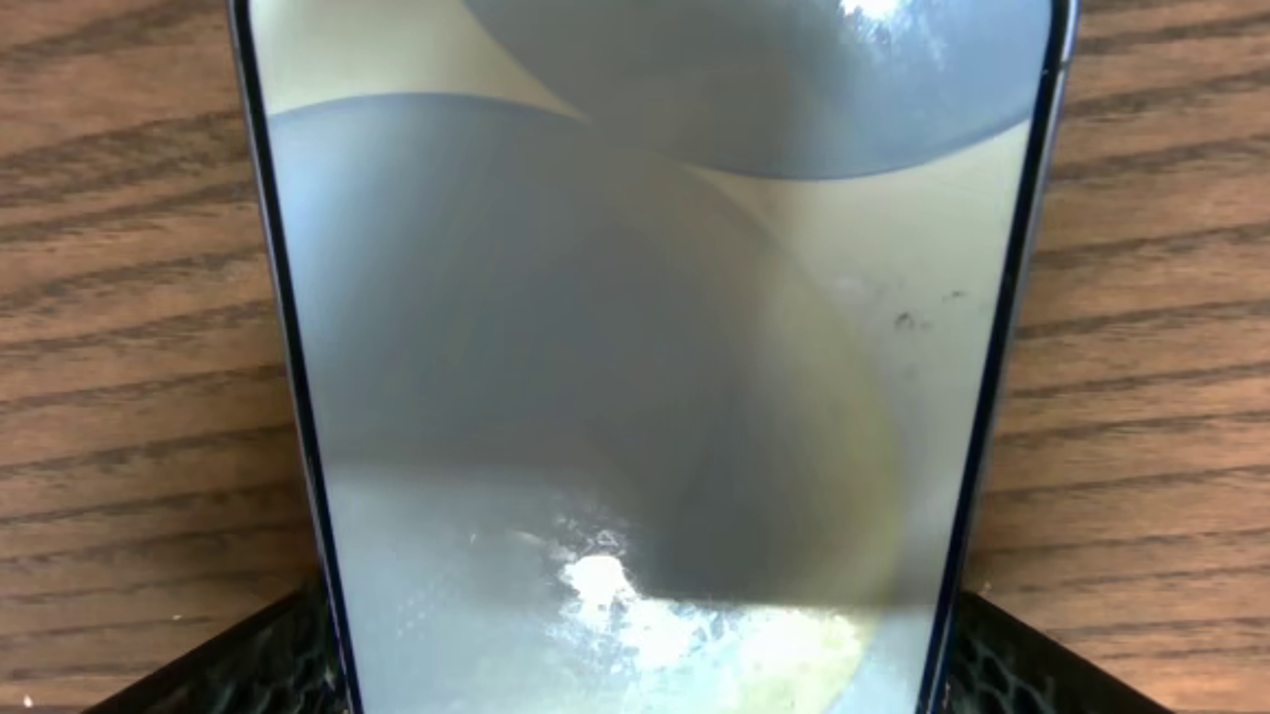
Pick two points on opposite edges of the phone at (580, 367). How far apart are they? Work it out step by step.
Physical size ≈ 7.8 cm
Edges: (290, 367), (999, 367)
Size in the image = 999 - 290 = 709 px
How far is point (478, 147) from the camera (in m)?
0.069
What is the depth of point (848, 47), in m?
0.065
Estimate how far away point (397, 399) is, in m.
0.078
